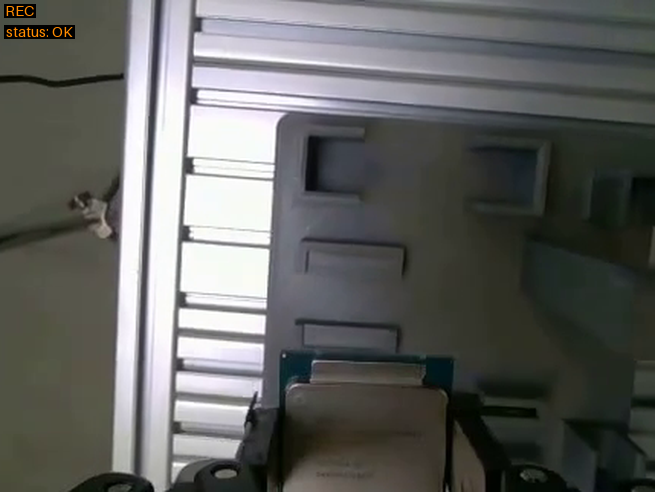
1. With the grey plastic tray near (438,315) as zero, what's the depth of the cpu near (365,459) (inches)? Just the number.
-8
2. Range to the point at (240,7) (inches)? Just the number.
13
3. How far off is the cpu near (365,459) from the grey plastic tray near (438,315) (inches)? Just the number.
8
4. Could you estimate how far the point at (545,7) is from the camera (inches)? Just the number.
13
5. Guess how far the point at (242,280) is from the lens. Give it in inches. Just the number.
14
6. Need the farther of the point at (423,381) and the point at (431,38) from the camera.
point at (431,38)
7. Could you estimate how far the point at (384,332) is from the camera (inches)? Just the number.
14
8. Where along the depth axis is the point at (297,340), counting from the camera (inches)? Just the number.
14
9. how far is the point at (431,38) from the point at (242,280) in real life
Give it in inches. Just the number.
7
